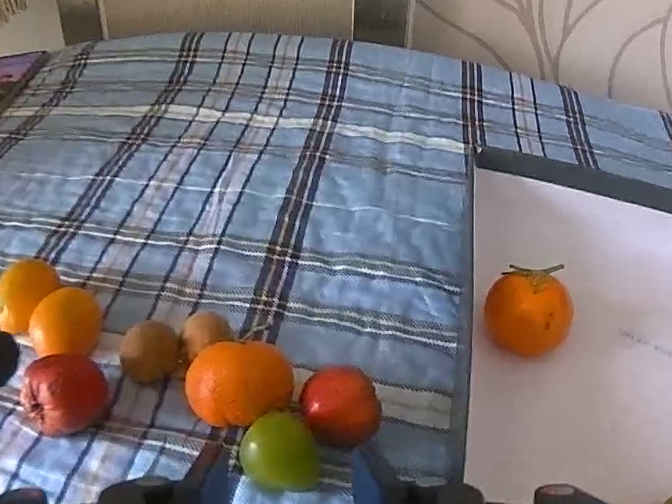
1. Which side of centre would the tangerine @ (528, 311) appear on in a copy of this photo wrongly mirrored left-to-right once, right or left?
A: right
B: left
B
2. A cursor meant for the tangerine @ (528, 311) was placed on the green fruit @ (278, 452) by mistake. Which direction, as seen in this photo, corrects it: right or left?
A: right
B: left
A
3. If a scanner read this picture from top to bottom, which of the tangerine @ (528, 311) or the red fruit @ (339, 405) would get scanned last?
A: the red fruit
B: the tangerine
A
